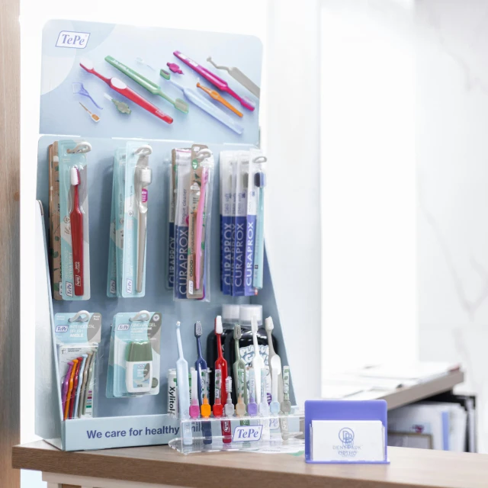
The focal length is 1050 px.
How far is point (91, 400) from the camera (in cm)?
143.9
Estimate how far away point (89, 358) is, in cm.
144.2
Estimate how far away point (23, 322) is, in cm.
163.8
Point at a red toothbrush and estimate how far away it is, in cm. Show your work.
Location: (223, 374)
Edges: (218, 315), (226, 443)
Size in pixels = sqrt((226 - 218)^2 + (443 - 315)^2) = 128 px
Actual size: about 17.5 cm
Distance from the camera = focal length * actual size / size in pixels = 1050 * 17.5 / 128 = 143.6 cm
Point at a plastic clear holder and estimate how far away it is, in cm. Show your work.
Location: (242, 434)
Edges: (168, 443), (303, 432)
Size in pixels = sqrt((303 - 168)^2 + (443 - 432)^2) = 135 px
Actual size: about 18.1 cm
Distance from the camera = focal length * actual size / size in pixels = 1050 * 18.1 / 135 = 140.8 cm
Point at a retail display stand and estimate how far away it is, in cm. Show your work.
Location: (103, 142)
Edges: (118, 444), (142, 30)
Size in pixels = sqrt((142 - 118)^2 + (444 - 30)^2) = 415 px
Actual size: about 60.4 cm
Distance from the camera = focal length * actual size / size in pixels = 1050 * 60.4 / 415 = 152.8 cm
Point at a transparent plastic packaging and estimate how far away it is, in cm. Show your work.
Location: (73, 219)
Edges: (72, 140), (75, 299)
Size in pixels = sqrt((75 - 72)^2 + (299 - 140)^2) = 159 px
Actual size: about 22.2 cm
Distance from the camera = focal length * actual size / size in pixels = 1050 * 22.2 / 159 = 146.6 cm
